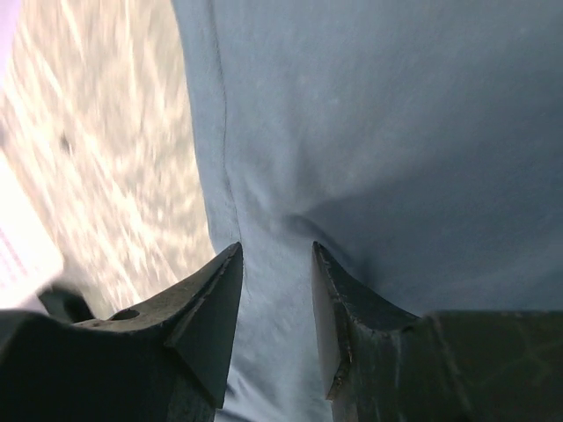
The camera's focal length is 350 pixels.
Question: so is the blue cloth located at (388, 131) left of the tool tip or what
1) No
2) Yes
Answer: 1) No

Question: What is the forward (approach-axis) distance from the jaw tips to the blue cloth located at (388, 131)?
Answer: 0.3in

